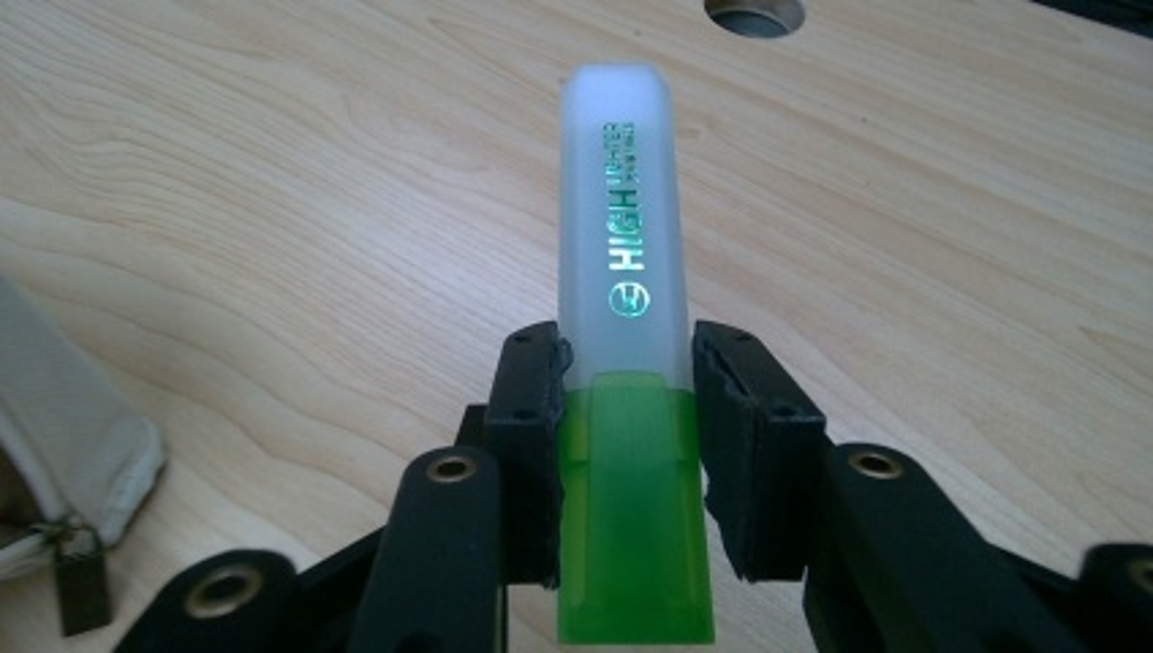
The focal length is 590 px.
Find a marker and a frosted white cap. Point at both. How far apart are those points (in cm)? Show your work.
Marker: pixel (634, 553), depth ≈ 8.2 cm
Frosted white cap: pixel (621, 268), depth ≈ 10.9 cm
Difference across the image ≈ 4.2 cm
Depth difference = 10.9 − 8.2 = 2.7 cm
Total distance = √(difference across the image² + depth difference²) = √(4.2² + 2.7²) = 5.0 cm
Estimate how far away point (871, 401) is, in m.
0.19
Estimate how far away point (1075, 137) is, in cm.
24.9
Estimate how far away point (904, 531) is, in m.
0.06
